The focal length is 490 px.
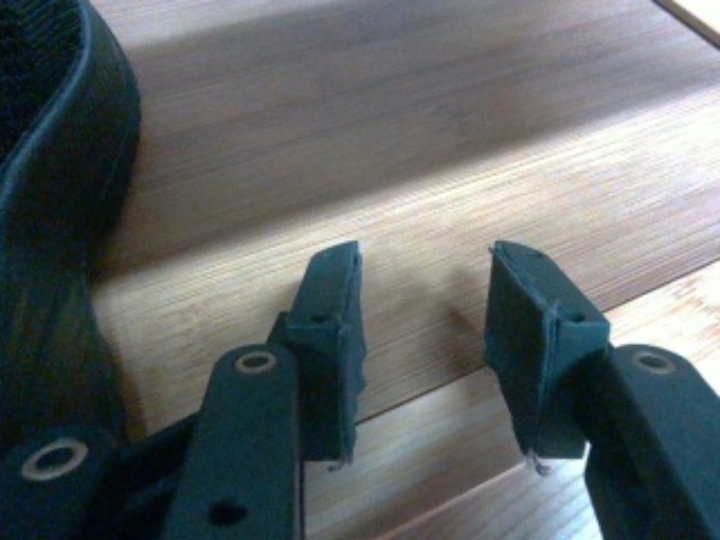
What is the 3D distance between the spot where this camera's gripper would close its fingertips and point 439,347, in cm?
1.2

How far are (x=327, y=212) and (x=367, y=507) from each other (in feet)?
0.24

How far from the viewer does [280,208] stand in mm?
137

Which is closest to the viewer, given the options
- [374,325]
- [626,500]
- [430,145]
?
[626,500]

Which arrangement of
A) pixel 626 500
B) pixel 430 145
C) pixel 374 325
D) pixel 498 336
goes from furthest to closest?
pixel 430 145 → pixel 374 325 → pixel 498 336 → pixel 626 500

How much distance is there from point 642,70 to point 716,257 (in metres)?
0.08

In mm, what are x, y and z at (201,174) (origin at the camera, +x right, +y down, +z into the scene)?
(-46, -28, 144)

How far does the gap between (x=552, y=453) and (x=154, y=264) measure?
10.3cm

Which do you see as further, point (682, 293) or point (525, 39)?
point (525, 39)

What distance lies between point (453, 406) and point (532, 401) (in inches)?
1.23

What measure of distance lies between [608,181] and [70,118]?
14.2 centimetres

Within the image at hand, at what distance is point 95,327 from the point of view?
0.11 m

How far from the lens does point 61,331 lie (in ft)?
0.28

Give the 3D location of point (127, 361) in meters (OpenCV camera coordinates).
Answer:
(-0.053, 0.021, 0.114)

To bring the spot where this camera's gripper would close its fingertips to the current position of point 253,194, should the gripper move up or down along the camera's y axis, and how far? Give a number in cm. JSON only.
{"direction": "up", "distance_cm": 2.9}

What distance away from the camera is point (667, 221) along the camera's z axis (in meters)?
0.13

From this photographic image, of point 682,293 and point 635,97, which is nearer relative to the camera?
point 682,293

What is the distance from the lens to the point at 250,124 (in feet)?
0.51

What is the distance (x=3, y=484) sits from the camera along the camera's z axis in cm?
5.3

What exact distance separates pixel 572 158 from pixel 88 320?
0.14 m

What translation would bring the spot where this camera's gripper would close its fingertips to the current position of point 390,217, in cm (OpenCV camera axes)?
(-0.6, -2.2, 2.1)

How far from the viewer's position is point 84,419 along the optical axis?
8.3cm

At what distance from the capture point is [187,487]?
0.05 meters

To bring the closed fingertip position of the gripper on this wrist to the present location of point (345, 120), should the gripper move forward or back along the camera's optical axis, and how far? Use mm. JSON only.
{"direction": "forward", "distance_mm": 42}

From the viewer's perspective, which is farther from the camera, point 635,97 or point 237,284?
point 635,97

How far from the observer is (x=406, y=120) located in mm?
154

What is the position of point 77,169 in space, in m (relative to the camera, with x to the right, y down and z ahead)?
(-0.067, -0.024, 0.119)
